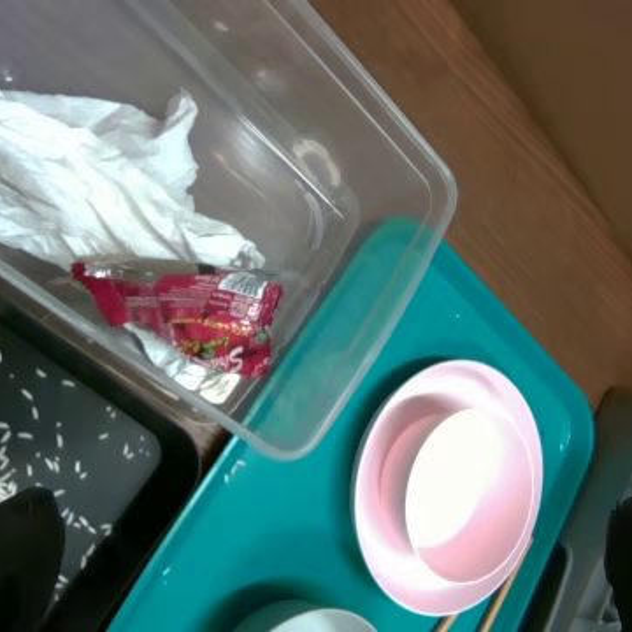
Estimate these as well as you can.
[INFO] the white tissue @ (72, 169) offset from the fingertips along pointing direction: 205 millimeters.
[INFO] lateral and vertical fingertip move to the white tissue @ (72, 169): Left: 127 millimeters and up: 16 millimeters.
